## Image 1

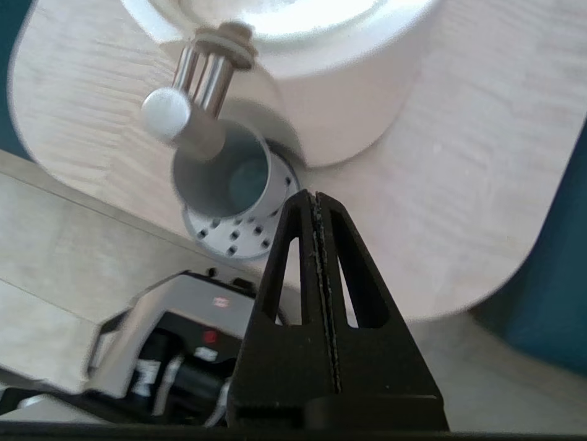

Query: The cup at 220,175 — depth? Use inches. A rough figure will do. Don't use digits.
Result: twelve inches
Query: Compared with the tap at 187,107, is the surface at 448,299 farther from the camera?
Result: yep
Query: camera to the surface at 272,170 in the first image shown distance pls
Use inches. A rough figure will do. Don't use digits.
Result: eleven inches
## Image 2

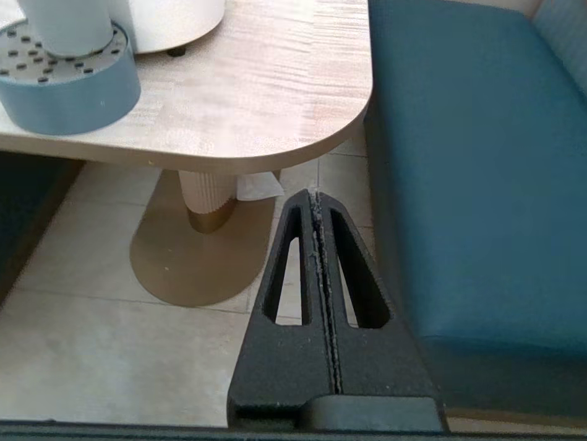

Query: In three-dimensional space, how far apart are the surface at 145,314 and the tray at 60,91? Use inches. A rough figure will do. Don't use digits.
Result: thirty-two inches
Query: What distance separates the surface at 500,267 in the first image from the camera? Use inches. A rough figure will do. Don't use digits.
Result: sixteen inches
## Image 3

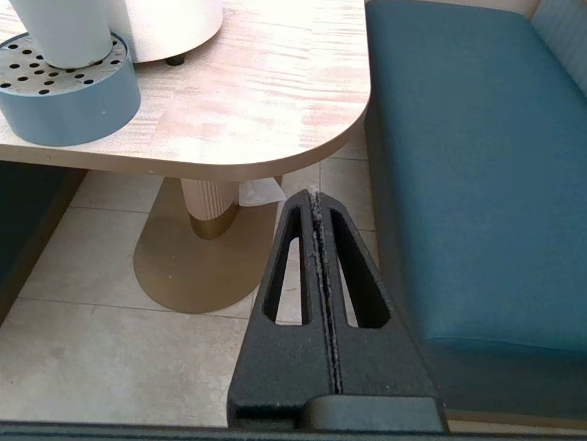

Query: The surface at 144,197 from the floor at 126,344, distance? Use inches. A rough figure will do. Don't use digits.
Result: nineteen inches
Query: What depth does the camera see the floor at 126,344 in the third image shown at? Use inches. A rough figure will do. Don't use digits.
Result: thirty-eight inches
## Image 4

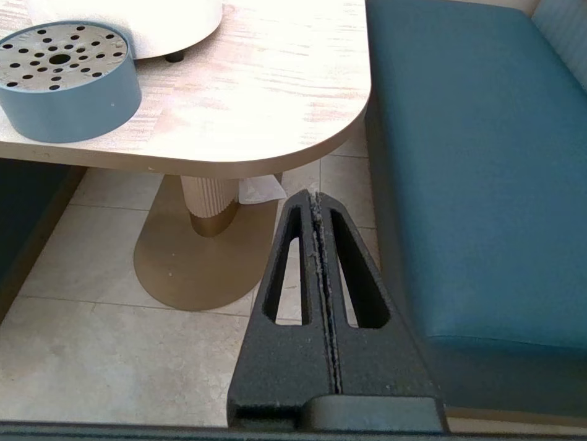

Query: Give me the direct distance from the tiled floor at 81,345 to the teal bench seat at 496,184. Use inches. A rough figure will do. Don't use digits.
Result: thirty-nine inches
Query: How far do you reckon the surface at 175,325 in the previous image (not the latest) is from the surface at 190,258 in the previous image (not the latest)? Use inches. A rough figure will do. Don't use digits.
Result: eight inches
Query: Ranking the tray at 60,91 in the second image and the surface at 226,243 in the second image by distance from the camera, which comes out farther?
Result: the surface at 226,243 in the second image
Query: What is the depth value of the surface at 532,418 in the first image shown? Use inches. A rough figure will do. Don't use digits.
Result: forty-two inches
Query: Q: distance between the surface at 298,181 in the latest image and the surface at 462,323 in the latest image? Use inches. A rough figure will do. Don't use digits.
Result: thirty-four inches
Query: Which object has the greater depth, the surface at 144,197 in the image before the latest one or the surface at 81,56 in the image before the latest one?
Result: the surface at 144,197 in the image before the latest one
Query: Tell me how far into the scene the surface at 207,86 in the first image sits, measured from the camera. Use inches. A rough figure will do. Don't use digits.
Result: seven inches
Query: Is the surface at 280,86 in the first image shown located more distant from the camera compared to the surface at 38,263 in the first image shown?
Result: nope
